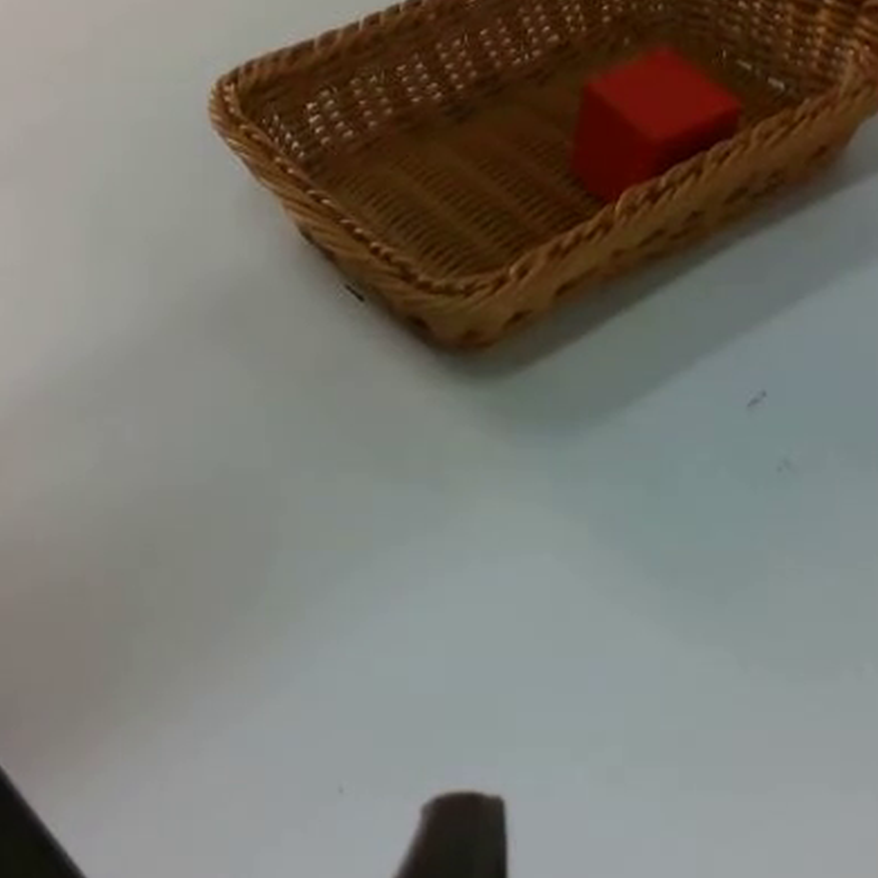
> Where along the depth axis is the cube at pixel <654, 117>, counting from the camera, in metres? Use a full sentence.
The depth of the cube at pixel <654, 117> is 0.575 m.
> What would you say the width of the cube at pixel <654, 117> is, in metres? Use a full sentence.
The width across the cube at pixel <654, 117> works out to 0.067 m.
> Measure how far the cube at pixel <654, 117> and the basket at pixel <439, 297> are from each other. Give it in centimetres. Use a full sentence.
The distance of the cube at pixel <654, 117> from the basket at pixel <439, 297> is about 13.3 cm.
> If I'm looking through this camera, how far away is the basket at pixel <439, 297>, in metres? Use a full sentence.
The z-distance from the camera to the basket at pixel <439, 297> is 0.522 m.
